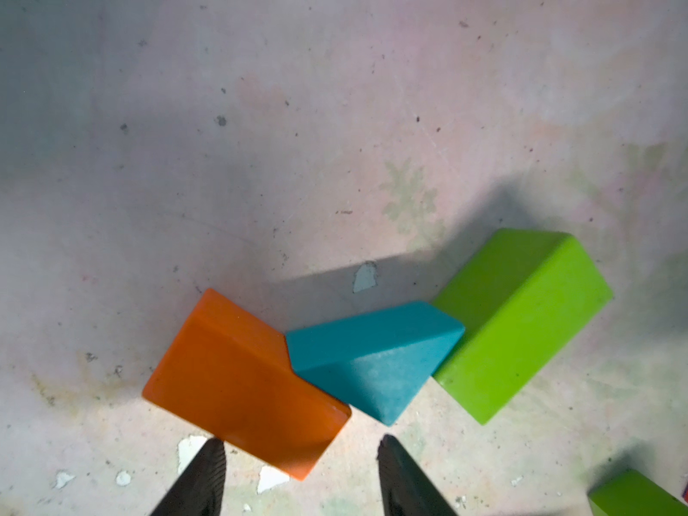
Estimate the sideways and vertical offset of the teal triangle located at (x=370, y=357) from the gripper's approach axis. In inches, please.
right by 0.8 / up by 1.0
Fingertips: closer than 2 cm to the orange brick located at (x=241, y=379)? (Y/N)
N
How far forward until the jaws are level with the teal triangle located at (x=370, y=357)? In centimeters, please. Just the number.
0.6
